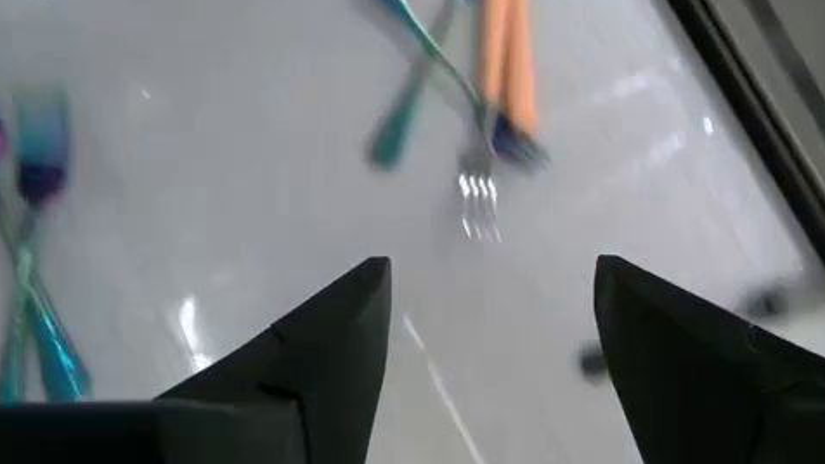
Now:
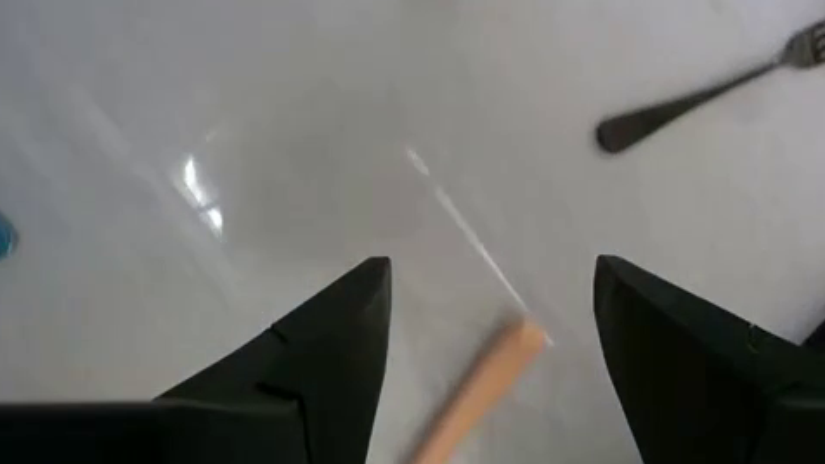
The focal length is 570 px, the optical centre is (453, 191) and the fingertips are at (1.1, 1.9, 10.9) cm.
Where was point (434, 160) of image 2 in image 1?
[432, 338]
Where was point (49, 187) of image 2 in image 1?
[128, 348]
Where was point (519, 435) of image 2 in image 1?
out of view
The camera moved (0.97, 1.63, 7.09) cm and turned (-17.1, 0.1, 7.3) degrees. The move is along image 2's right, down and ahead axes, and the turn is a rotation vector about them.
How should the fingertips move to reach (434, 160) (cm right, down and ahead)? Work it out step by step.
Match in image 1: (432, 338)
Lens distortion: small
Without the rotation = (432, 338) rotated by (17.1, -0.1, -7.3) degrees = (439, 167)
Parallax in y = 167 − 160 = 7 px, too small to triangulate
Estimated depth ≈ 29.2 cm
Right of the camera = (x − centre x) × depth / focal length = (434 − 453) × 29.2 / 570 = -1.0 cm
Down from the camera = (y − centre y) × depth / focal length = (160 − 191) × 29.2 / 570 = -1.6 cm
From the fingertips = (right, down, depth) − fingertips = (-1.0, -1.6, 29.2) − (1.1, 1.9, 10.9) = (-2.1, -3.5, 18.3) cm
Between the fingers? no
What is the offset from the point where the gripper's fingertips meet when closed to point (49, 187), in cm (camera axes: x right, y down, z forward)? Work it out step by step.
Match in image 1: (128, 348)
Lens distortion: small
Without the rotation = (128, 348) rotated by (17.1, -0.1, -7.3) degrees = (152, 212)
Parallax in x = 152 − 49 = 103 px
Pixels from centre = 152 − 453 = -301 px
Depth = (focal length × move right − pixels from centre × move ahead) / parallax = (570 × 0.97 − (-301) × 7.09) / 103 = (552.9 − (-2134.09)) / 103 = 2686.99 / 103 = 26.1 cm
Right of the camera ≈ -18.8 cm
Down from the camera ≈ -0.2 cm
From the fingertips = (right, down, depth) − fingertips = (-18.8, -0.2, 26.1) − (1.1, 1.9, 10.9) = (-19.9, -2.1, 15.2) cm
Between the fingers? no
